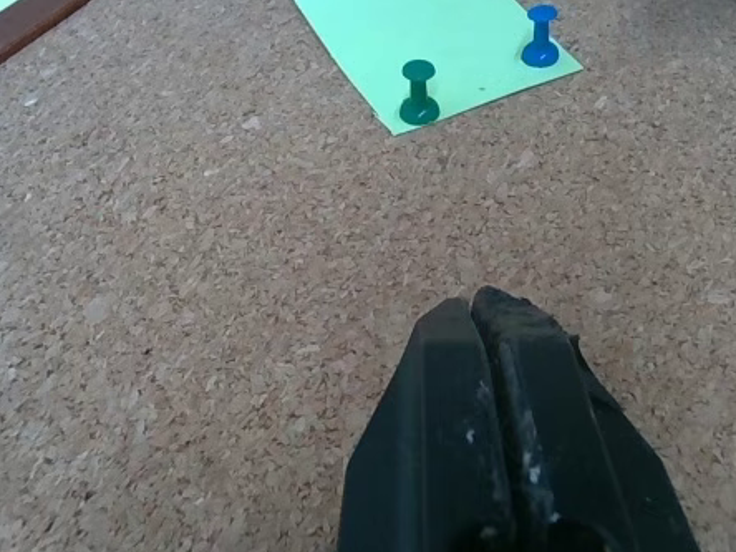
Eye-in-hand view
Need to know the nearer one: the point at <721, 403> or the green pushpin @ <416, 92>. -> The point at <721, 403>
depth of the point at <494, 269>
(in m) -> 0.115 m
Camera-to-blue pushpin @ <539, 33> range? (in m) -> 0.148 m
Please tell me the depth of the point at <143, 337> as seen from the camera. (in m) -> 0.115 m
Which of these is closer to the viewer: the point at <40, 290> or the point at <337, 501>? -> The point at <337, 501>
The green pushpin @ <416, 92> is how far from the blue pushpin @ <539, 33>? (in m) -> 0.035 m
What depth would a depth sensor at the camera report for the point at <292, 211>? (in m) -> 0.130 m
